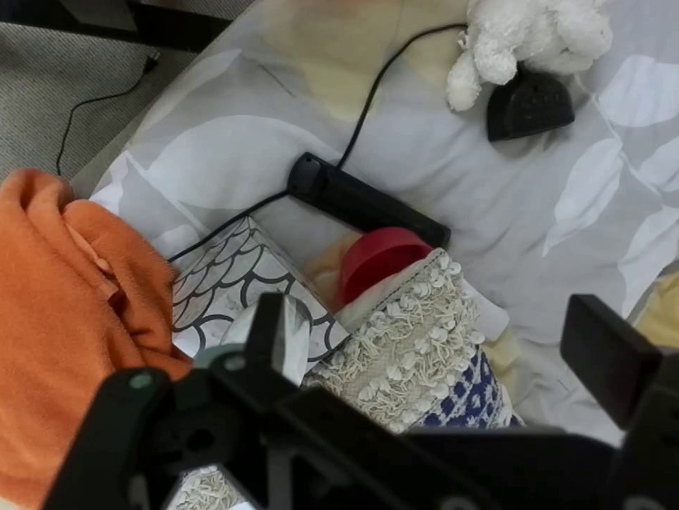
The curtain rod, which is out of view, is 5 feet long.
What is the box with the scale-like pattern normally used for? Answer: Dispensing tissues
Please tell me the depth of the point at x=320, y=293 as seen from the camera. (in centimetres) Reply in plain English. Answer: Roughly 58.0 cm.
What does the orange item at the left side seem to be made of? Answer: It seems to be made of soft, fuzzy fabric.
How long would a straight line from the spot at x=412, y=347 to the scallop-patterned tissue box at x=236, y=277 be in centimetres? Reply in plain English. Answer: 18.8 cm or so.
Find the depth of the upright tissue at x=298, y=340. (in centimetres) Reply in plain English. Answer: Roughly 42.0 cm from the viewpoint.
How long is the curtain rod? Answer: The curtain rod is 5 feet long.
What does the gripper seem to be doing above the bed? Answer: Reaching for a tissue
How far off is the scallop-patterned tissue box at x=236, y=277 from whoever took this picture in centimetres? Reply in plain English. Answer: 43.2 cm from the camera.
